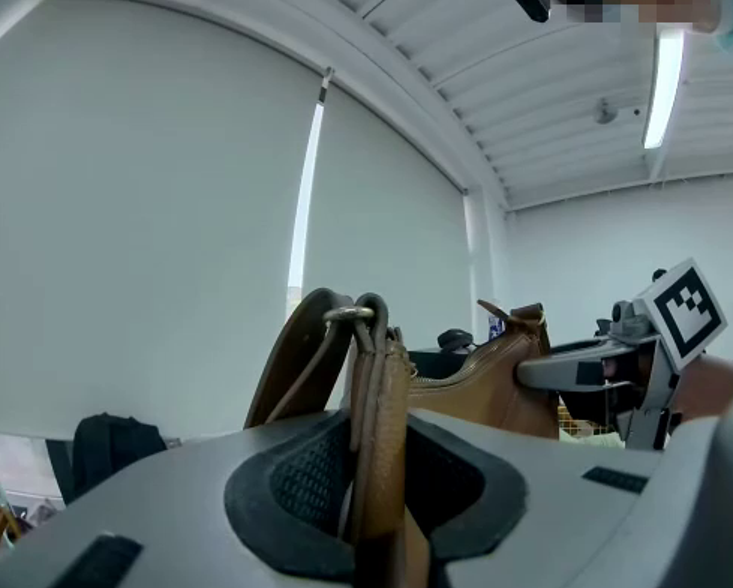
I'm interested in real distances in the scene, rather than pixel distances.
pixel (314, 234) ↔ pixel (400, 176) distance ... 904 millimeters
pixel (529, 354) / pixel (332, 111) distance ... 1461 millimeters
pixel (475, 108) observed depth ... 1551 millimeters
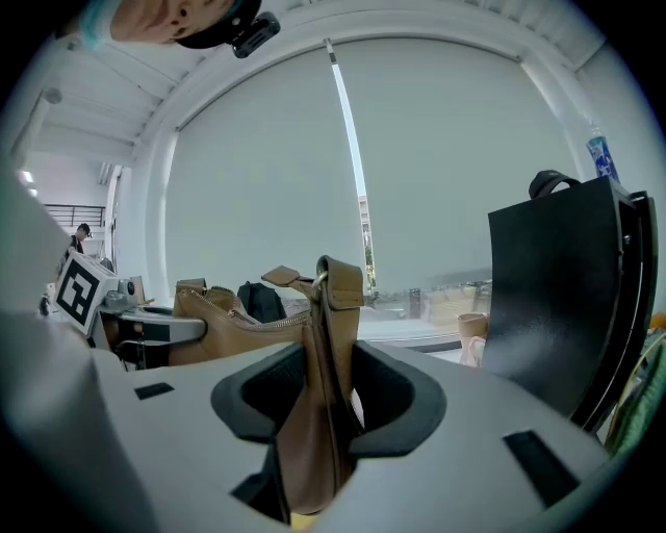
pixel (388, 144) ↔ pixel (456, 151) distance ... 334 millimeters
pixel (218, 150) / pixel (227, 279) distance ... 931 millimeters
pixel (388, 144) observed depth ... 605 millimeters
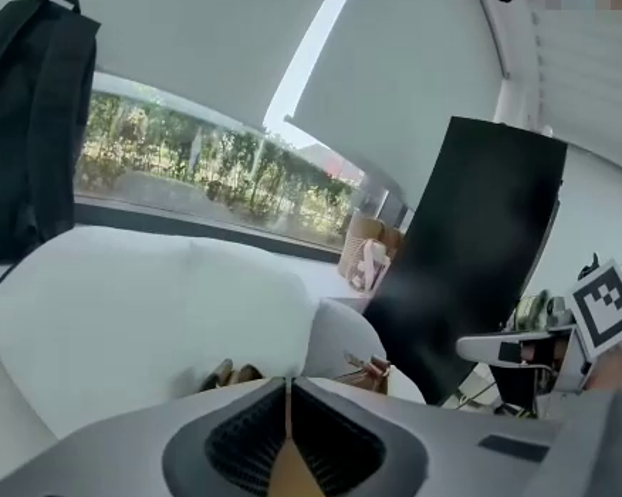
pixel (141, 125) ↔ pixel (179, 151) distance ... 135 millimeters
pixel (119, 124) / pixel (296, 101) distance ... 488 millimeters
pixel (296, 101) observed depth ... 532 millimeters
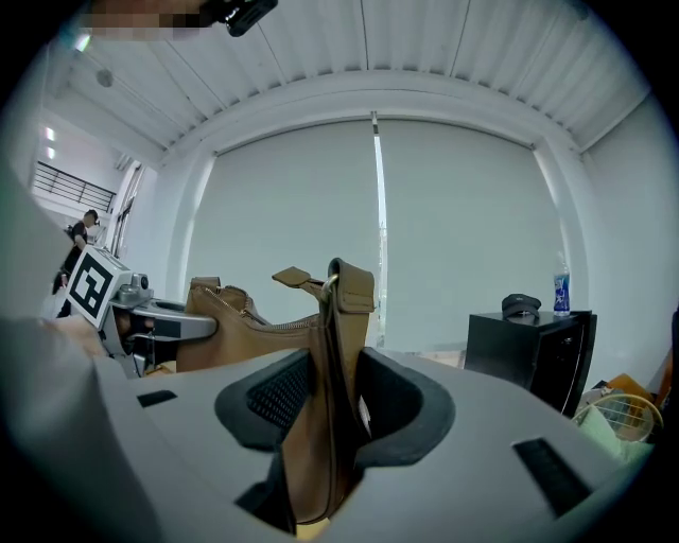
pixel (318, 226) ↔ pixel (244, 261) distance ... 613 millimeters
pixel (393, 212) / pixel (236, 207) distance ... 1236 millimeters
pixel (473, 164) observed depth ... 901 millimeters
